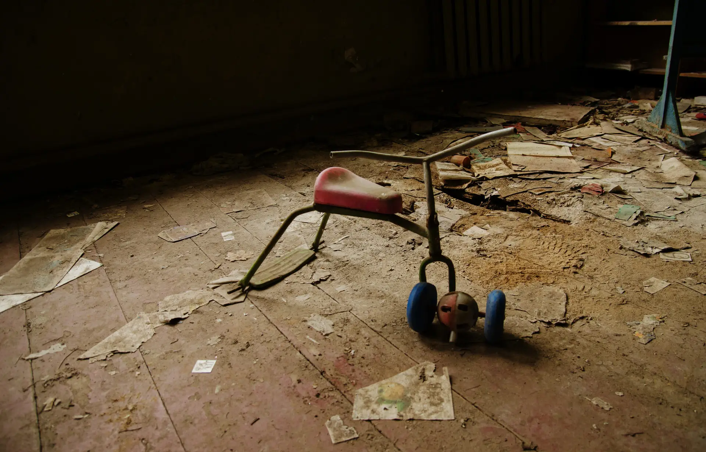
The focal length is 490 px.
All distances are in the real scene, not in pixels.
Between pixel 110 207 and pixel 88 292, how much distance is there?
3.89ft

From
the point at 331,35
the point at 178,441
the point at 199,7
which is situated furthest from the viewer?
the point at 331,35

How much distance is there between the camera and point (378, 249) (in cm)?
254

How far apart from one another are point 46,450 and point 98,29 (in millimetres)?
3165

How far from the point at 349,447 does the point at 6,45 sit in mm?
3596

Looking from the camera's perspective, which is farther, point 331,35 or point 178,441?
point 331,35

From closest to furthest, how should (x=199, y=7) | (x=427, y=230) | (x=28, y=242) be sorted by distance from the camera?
(x=427, y=230)
(x=28, y=242)
(x=199, y=7)

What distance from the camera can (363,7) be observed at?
4.71m

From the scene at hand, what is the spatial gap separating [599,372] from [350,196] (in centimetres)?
107

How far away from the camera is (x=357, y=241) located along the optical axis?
265 cm

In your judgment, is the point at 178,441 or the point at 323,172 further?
the point at 323,172

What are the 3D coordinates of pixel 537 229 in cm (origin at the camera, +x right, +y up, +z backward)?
(101, -2, -267)

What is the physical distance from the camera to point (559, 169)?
3.44 metres

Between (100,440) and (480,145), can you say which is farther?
(480,145)

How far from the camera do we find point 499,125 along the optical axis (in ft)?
15.1

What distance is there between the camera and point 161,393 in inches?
65.1

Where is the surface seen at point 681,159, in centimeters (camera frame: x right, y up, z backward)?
(237, 48, -350)

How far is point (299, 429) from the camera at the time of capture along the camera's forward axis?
147 centimetres

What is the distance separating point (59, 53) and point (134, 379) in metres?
2.87

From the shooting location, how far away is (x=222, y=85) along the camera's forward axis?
4215 mm

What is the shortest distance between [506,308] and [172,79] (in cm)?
329

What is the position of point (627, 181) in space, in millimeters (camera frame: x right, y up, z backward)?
(1805, 295, -3186)

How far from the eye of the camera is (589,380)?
5.16ft
